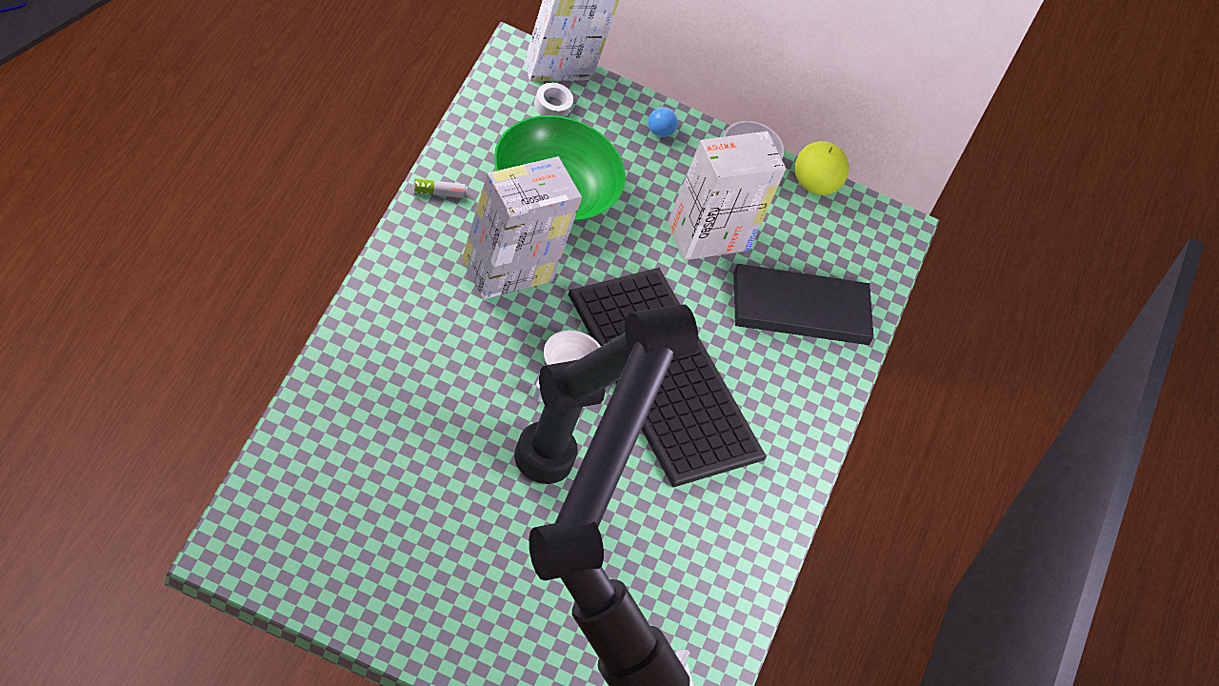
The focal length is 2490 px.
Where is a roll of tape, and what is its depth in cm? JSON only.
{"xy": [553, 92], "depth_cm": 333.1}
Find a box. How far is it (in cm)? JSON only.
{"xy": [521, 227], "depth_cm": 301.1}
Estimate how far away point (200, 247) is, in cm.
402.5
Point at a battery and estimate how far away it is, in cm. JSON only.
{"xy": [439, 188], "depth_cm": 317.8}
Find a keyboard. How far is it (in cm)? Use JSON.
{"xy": [689, 392], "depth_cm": 307.9}
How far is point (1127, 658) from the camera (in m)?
3.97
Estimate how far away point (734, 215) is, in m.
3.18
